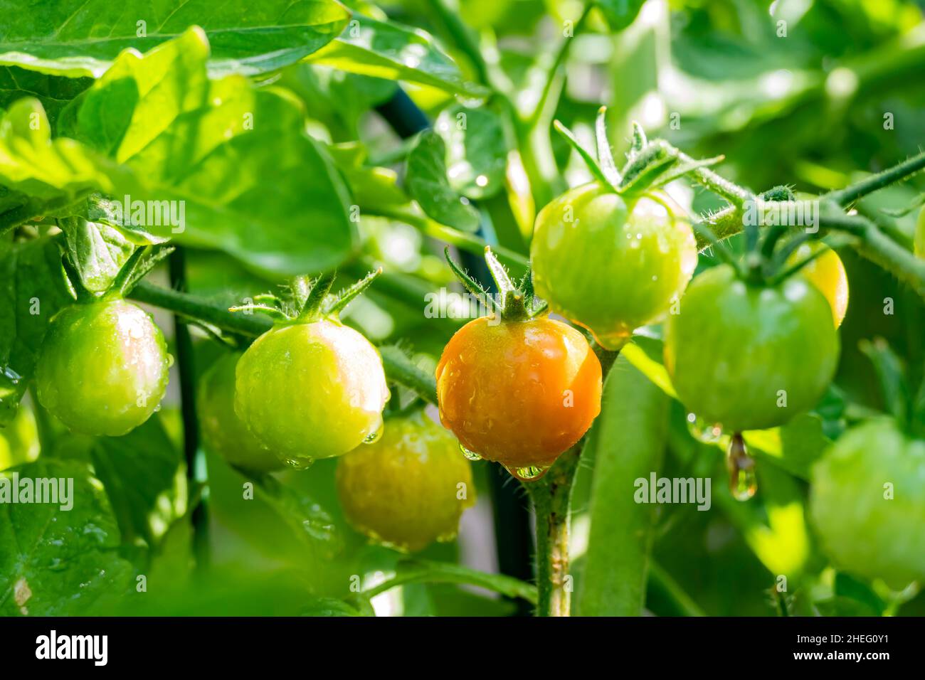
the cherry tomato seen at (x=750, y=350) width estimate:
2.6 cm
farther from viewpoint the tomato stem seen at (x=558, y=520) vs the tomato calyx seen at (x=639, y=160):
the tomato stem
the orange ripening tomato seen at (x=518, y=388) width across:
2.7 cm
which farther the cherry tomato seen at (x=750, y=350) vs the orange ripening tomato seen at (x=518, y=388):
the orange ripening tomato
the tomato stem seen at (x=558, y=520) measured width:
0.6 cm
